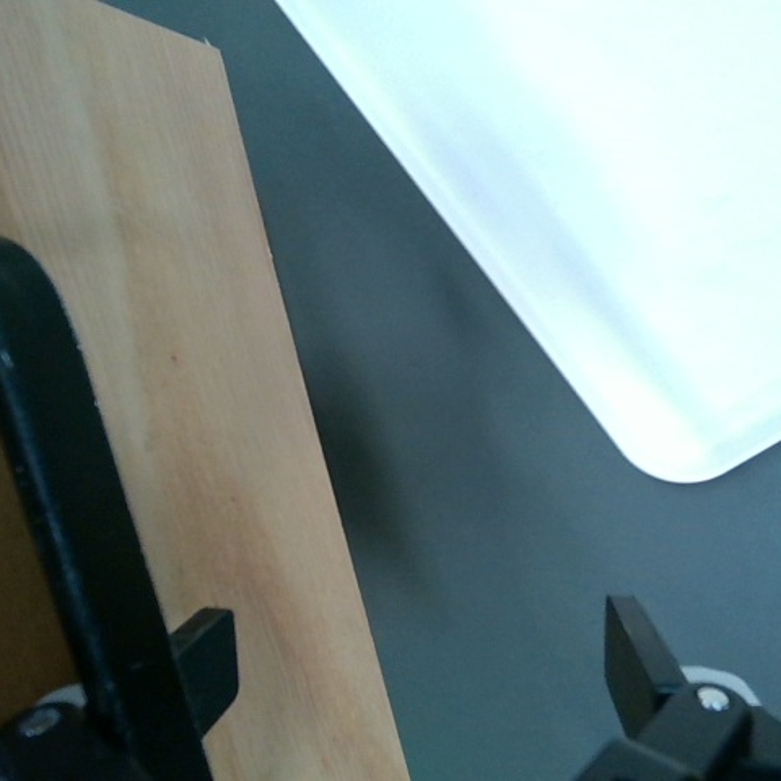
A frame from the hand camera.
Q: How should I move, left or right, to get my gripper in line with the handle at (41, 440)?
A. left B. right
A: A.
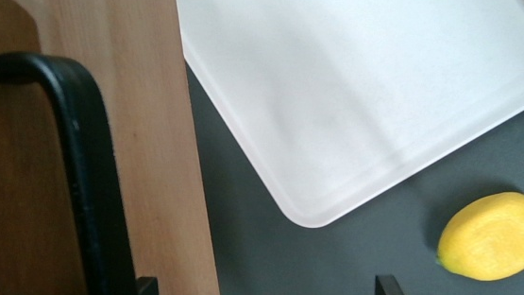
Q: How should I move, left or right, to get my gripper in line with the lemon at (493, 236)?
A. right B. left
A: A.
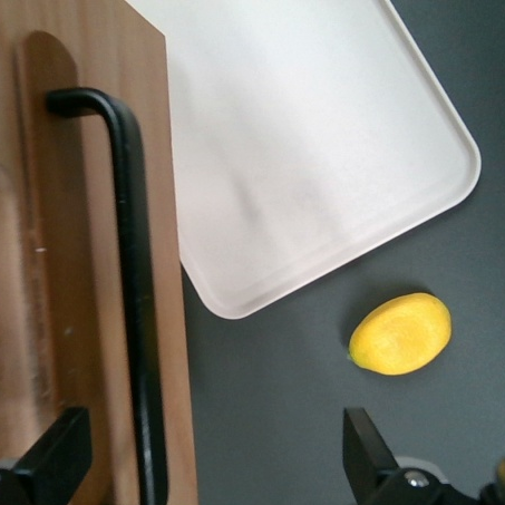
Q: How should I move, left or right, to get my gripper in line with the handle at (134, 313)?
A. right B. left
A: B.
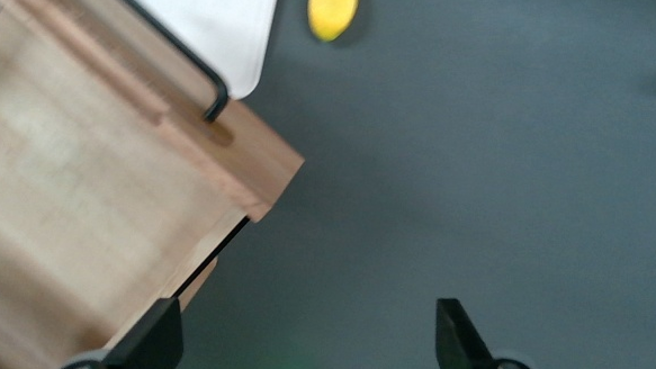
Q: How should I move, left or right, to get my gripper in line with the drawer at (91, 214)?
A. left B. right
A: A.
